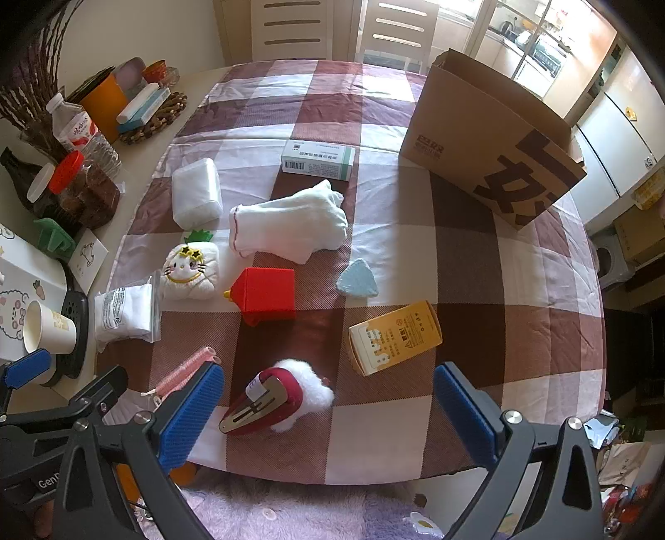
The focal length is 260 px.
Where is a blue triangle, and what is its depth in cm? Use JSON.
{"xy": [358, 281], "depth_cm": 25.4}
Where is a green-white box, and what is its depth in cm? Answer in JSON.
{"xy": [318, 160], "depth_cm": 29.0}
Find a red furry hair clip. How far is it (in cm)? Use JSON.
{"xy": [270, 399], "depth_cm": 19.8}
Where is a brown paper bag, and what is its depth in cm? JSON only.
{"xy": [491, 154], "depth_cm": 23.7}
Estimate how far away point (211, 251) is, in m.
0.254
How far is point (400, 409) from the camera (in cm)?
24.1
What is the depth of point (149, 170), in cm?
32.2
